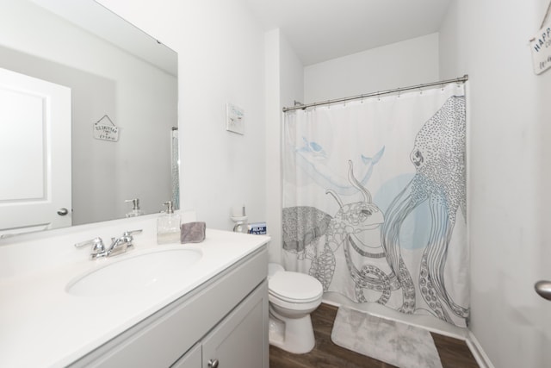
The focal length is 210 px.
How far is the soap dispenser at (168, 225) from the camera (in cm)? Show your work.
Edge pixels: (168, 200), (168, 243)
True span ≈ 20.5 cm
Apparent span = 243 - 200 = 43 px
Depth = focal length × true span / apparent span = 210 × 20.5 / 43 = 100.1 cm
